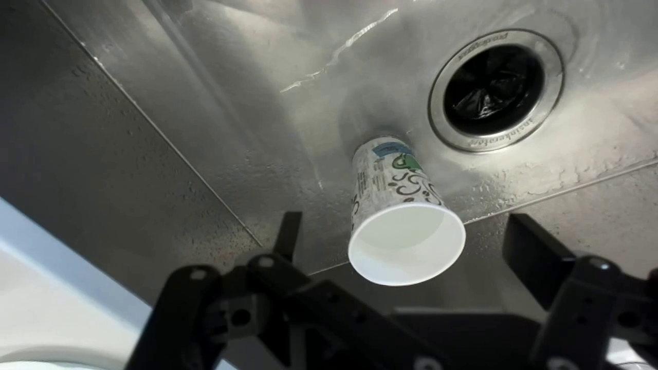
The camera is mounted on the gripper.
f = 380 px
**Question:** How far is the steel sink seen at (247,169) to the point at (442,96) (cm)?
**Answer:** Roughly 19.3 cm.

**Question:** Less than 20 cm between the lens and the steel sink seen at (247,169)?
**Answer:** No.

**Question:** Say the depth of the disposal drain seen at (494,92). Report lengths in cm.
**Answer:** Roughly 33.9 cm.

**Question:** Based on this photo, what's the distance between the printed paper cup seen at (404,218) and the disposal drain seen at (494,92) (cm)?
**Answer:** Roughly 15.4 cm.

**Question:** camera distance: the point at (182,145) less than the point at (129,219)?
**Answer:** No.

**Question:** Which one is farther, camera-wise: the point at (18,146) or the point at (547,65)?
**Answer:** The point at (547,65).

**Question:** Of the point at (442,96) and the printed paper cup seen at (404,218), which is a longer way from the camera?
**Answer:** The point at (442,96).

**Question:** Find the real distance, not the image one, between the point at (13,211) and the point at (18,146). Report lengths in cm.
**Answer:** Roughly 4.2 cm.

